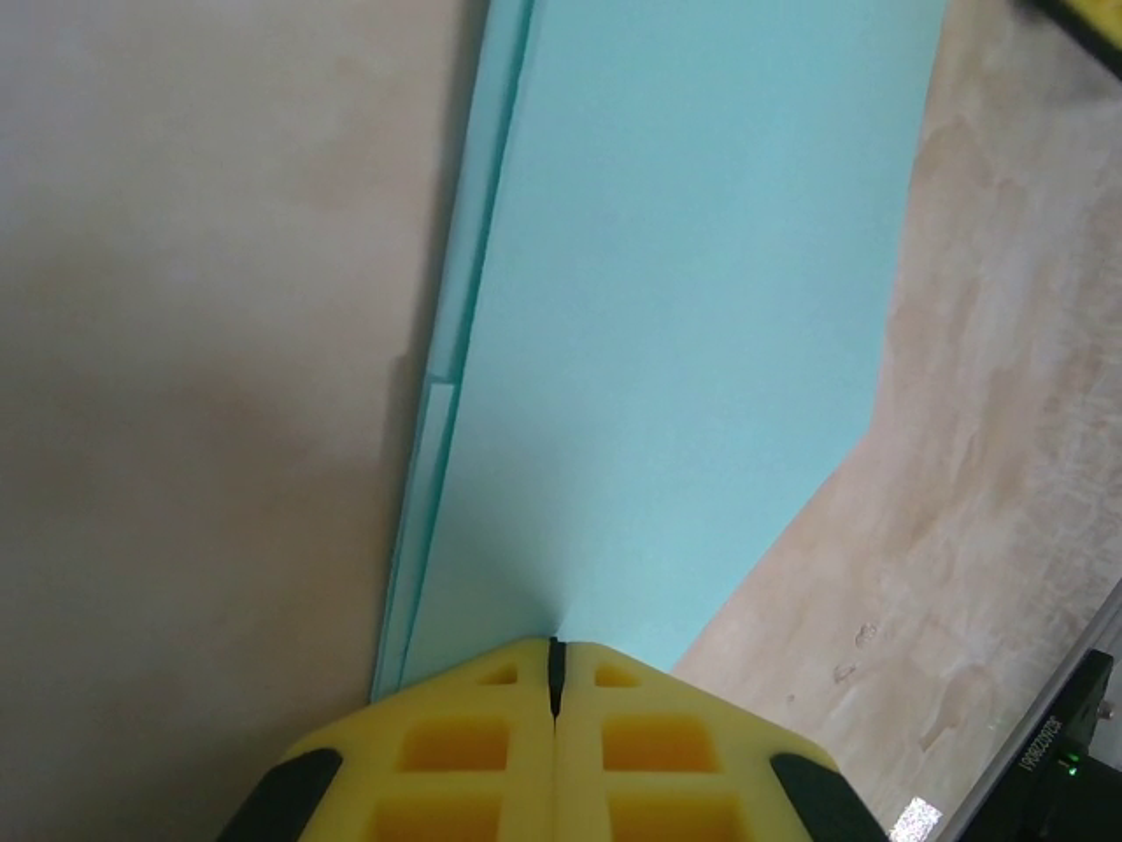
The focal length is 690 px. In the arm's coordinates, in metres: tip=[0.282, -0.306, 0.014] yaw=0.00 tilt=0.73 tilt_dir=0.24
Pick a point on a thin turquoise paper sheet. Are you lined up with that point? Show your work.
Thin turquoise paper sheet: at (675, 320)
Going straight down, the gripper lands at: (544, 670)
Gap right in the picture ≈ 0.020 m
Gap up in the picture ≈ 0.046 m
Picture right, in the arm's axes = (cos(yaw), sin(yaw)) = (cos(0.00), sin(0.00)) = (1.000, 0.000)
Picture up, in the arm's axes = (-sin(yaw), cos(yaw)) = (0.000, 1.000)
Move = gap right × picture right + gap up × picture up = 0.020 × (1.000, 0.000) + 0.046 × (0.000, 1.000) = (0.020, 0.046) m
New position = tip + move = (0.282, -0.306) + (0.020, 0.046) = (0.302, -0.260) m
Distance to move = √(0.020² + 0.046²) = 0.050 m
Lined up (within 0.02 m)? 0.050 ≥ 0.02, so no
